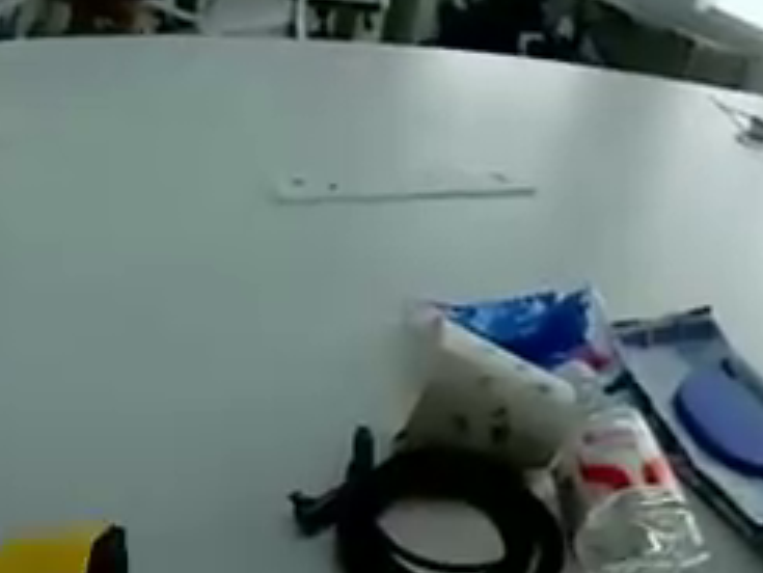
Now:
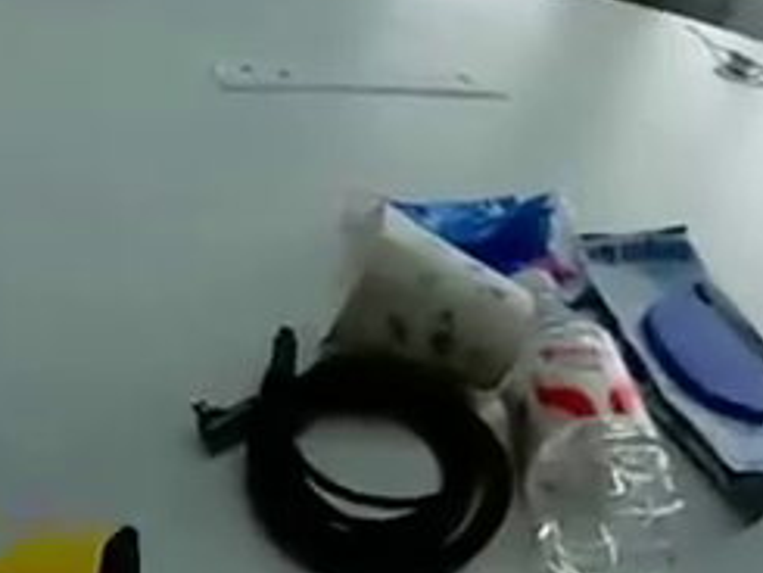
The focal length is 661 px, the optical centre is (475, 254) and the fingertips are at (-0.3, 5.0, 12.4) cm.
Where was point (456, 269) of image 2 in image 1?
[506, 370]
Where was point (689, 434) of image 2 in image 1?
[718, 495]
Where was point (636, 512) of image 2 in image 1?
[669, 565]
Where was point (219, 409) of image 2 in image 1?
[311, 498]
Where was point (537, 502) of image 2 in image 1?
[586, 562]
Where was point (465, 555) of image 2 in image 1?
out of view
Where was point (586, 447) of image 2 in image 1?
[625, 513]
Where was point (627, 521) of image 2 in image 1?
out of view
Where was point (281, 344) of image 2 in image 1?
[360, 441]
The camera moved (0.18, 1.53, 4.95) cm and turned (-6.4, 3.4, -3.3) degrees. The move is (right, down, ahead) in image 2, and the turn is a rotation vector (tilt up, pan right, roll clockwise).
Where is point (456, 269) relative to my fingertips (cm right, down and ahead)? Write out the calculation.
Match in image 1: (506, 370)
Lens distortion: too large to triangulate
Estimated depth ≈ 28.5 cm
Right of the camera = (x − centre x) × depth ÷ focal length = (456 − 475) × 28.5 ÷ 661 = -0.8 cm
Down from the camera = (y − centre y) × depth ÷ focal length = (269 − 254) × 28.5 ÷ 661 = 0.6 cm
Offset = (right, down, depth) − fingertips = (-0.8, 0.6, 28.5) − (-0.3, 5.0, 12.4) = (-0.5, -4.4, 16.1) cm
Is that point where the fingertips would close? no
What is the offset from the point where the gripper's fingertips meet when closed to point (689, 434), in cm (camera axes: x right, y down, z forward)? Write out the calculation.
Match in image 1: (718, 495)
Lens distortion: too large to triangulate
Estimated depth ≈ 33.1 cm
Right of the camera ≈ 11.4 cm
Down from the camera ≈ 9.6 cm
Offset = (right, down, depth) − fingertips = (11.4, 9.6, 33.1) − (-0.3, 5.0, 12.4) = (11.7, 4.6, 20.7) cm
Is that point where the fingertips would close? no
